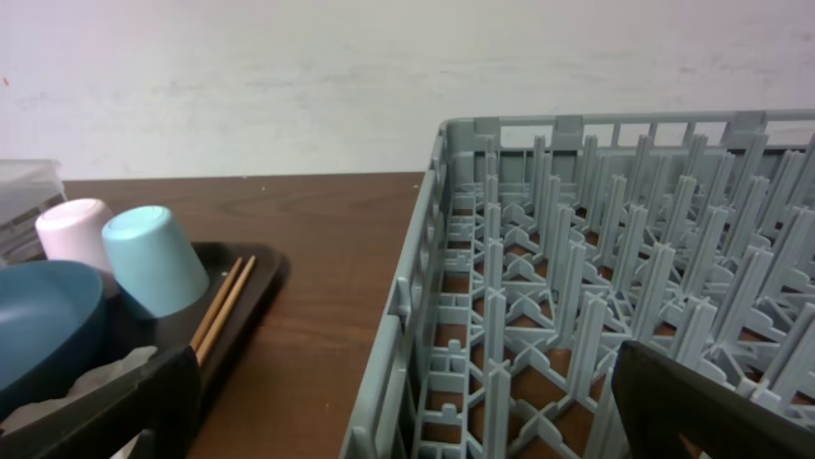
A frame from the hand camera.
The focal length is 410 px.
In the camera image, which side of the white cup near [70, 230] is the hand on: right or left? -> right
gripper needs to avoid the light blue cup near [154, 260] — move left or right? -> right
